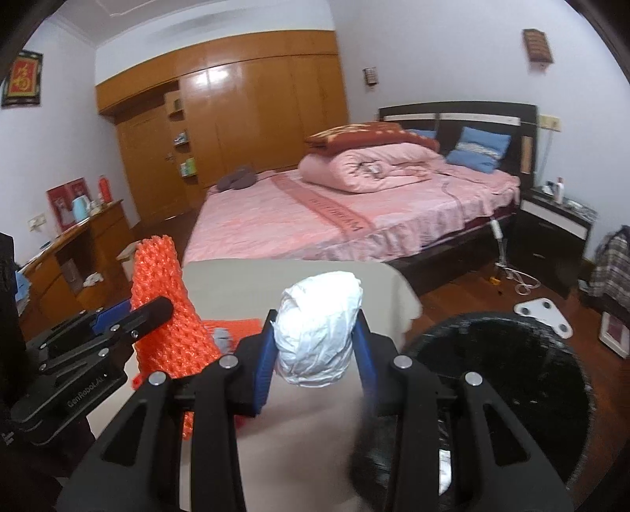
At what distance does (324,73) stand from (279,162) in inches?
59.09

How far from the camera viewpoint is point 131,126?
2.46m

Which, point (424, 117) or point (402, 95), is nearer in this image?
point (424, 117)

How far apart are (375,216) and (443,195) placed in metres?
0.44

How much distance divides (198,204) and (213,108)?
137.0 cm

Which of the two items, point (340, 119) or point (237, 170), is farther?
point (340, 119)

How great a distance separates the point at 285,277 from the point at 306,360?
1.327 feet

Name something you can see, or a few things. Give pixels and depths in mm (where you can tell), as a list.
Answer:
- dark nightstand (551,236)
- wooden wardrobe (236,118): 2652 mm
- wooden desk (79,256)
- crumpled white paper ball (317,335): 112 mm
- pink bed (335,221): 909 mm
- black-lined trash bin (504,378): 265 mm

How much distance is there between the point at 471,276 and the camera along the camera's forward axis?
1147mm

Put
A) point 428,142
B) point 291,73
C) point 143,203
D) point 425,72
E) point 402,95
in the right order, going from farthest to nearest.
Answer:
1. point 143,203
2. point 291,73
3. point 402,95
4. point 425,72
5. point 428,142

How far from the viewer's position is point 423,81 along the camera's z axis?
1.63m

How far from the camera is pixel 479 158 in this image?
3.974 ft

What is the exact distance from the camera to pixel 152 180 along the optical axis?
2.98 m

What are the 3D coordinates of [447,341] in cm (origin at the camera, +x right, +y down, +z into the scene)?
(18.2, 11.5, 28.5)

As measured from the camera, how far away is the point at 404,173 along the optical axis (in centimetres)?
120.1

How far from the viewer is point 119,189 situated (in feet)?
8.50

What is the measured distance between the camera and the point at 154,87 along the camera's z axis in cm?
202.6

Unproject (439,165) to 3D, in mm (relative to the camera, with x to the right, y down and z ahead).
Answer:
(879, -664, 1464)
